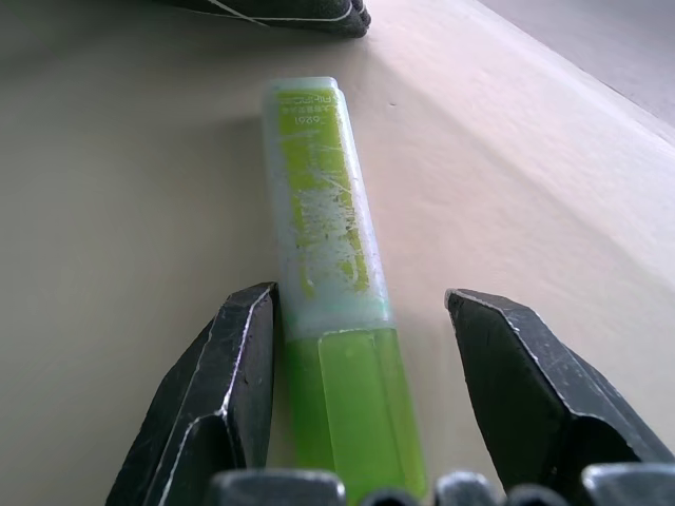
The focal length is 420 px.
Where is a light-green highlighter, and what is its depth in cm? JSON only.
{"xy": [354, 429], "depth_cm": 8.3}
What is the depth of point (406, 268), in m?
0.12
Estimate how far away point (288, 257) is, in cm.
9.8
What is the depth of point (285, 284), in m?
0.10
